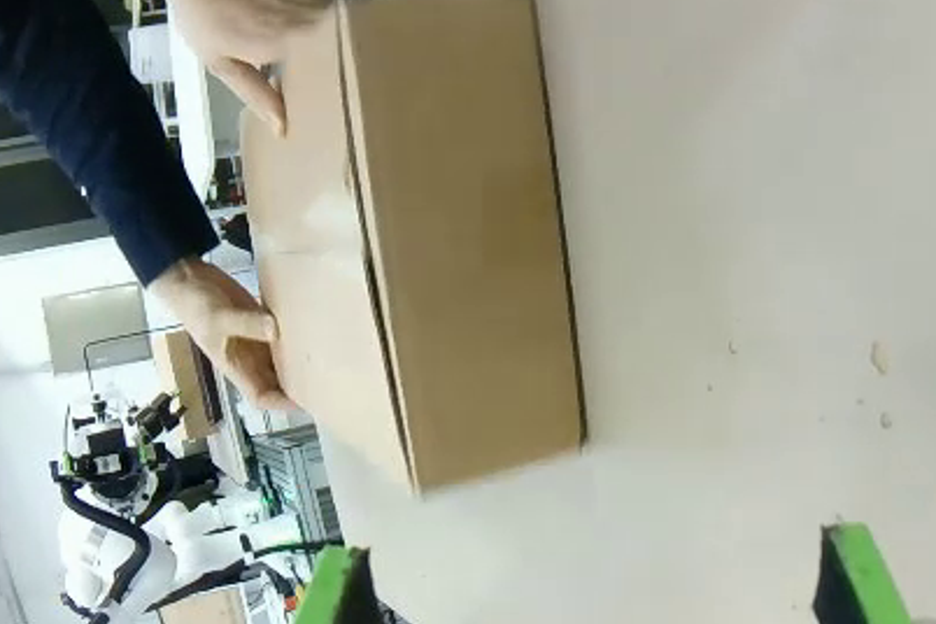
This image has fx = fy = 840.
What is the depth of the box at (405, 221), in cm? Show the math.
True size ≈ 24.5 cm
Opposite edges: (377, 0), (439, 485)
Size in pixels = √((439 - 377)² + (485 - 0)²) = 489 px
Depth = focal length × true size / size in pixels = 840 × 24.5 / 489 = 42.1 cm
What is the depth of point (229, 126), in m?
1.67
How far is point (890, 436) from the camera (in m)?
0.28
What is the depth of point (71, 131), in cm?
61.0
